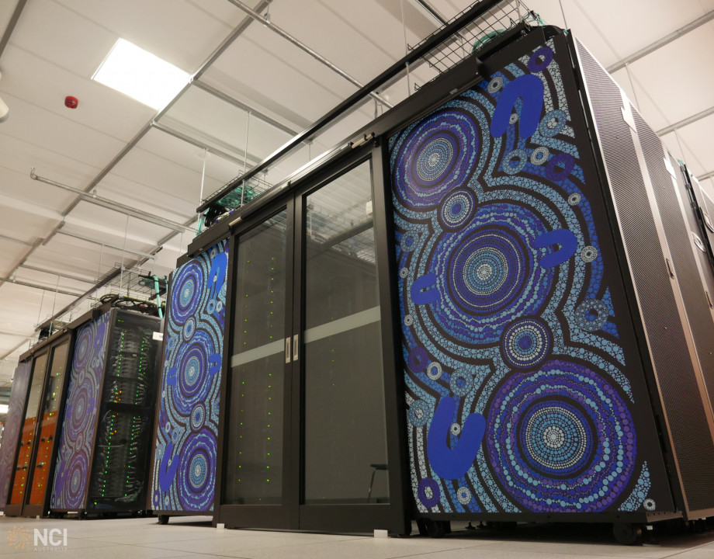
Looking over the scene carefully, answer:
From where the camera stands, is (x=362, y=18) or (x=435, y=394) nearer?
(x=435, y=394)

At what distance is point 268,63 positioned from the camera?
463cm

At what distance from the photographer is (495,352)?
1933 mm

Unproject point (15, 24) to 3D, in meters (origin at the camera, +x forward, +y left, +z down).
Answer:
(4.17, 2.88, -2.15)

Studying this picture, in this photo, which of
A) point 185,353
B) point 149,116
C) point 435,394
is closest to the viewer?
point 435,394

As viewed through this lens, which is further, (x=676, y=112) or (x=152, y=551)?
(x=676, y=112)

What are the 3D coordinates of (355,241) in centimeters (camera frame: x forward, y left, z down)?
(272, 1, -21)

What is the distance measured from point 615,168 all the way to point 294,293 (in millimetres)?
1786

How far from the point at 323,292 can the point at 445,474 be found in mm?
1243

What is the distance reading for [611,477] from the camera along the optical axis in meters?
1.56

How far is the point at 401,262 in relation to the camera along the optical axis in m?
2.43

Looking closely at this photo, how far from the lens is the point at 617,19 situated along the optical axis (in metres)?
4.26

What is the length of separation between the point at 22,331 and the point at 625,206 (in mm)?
13908

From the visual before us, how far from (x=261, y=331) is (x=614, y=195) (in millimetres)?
2217

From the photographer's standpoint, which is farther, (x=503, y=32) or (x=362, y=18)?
(x=362, y=18)

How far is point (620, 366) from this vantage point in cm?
161

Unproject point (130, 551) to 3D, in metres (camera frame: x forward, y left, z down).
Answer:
(1.76, 0.80, 0.97)

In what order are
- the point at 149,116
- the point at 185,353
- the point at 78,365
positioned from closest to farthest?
the point at 185,353 → the point at 149,116 → the point at 78,365

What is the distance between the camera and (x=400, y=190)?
2555mm

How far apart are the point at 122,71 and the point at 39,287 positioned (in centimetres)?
644

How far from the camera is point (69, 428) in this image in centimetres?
595

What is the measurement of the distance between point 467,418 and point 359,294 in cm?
91

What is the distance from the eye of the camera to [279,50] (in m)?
4.49
